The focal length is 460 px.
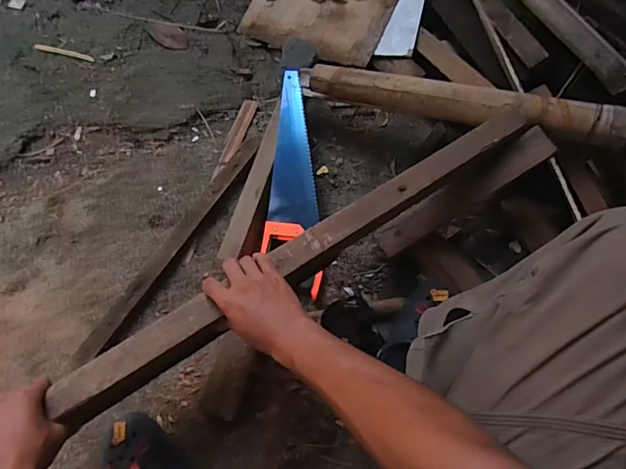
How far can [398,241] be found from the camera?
32.51 inches

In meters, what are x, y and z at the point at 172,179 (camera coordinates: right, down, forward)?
(-0.282, -0.111, 0.909)

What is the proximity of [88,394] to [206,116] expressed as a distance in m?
0.641

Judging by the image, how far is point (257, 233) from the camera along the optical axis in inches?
32.51

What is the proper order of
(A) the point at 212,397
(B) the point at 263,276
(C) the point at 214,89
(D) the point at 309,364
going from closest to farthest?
(D) the point at 309,364, (B) the point at 263,276, (A) the point at 212,397, (C) the point at 214,89

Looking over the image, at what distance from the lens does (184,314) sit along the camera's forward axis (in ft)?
1.836

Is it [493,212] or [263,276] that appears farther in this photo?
[493,212]

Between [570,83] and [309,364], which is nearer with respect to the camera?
[309,364]

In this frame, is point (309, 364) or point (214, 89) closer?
point (309, 364)

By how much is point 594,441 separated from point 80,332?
2.453ft

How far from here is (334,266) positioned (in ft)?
2.826

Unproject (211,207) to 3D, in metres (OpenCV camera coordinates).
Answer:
(-0.191, -0.052, 0.855)

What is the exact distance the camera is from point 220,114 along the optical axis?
0.989 m

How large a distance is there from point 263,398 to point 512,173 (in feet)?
1.773

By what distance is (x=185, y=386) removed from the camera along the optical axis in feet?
2.463

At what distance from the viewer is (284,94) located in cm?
88.8

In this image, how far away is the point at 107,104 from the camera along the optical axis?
98.8cm

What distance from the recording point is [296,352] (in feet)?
1.500

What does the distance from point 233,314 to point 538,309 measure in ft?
0.999

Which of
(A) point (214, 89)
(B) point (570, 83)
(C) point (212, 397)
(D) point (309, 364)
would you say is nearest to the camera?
(D) point (309, 364)

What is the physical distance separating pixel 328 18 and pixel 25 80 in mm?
692

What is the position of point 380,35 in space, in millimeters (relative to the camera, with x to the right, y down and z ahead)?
(144, -428, 990)

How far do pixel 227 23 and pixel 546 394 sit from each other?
103.1 cm
